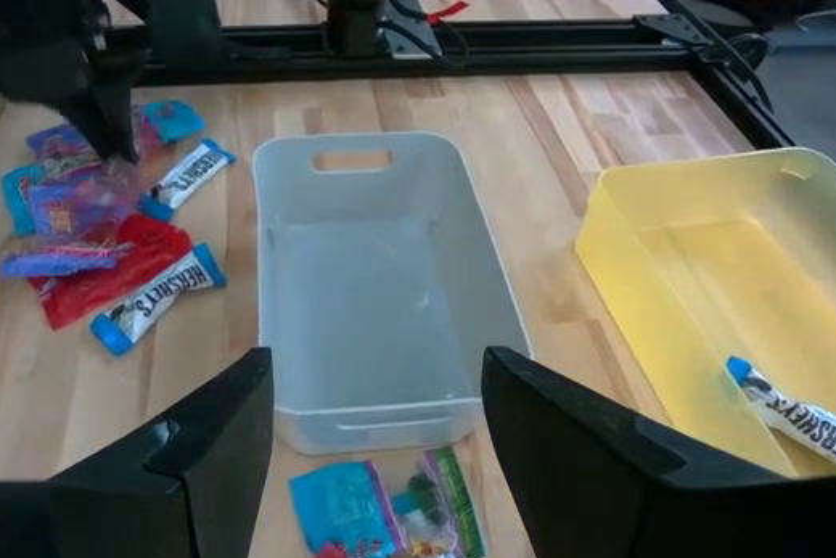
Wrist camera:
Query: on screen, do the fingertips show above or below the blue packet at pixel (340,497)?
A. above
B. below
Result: A.
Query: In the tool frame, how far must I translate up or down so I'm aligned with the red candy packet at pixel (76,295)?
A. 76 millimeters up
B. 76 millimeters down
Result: B.
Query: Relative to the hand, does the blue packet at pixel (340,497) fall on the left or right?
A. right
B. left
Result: B.
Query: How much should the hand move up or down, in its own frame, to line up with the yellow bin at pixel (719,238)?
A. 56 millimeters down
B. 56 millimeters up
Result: A.
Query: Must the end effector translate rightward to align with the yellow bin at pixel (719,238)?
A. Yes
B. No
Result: A.
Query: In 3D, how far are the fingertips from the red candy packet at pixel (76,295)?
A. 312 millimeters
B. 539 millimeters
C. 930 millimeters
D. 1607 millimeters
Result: A.
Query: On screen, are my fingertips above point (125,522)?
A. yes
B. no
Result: A.
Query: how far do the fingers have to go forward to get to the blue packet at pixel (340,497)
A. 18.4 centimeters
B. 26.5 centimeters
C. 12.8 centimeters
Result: C.
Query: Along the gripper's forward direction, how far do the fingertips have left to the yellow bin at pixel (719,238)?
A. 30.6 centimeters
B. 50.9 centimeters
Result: A.
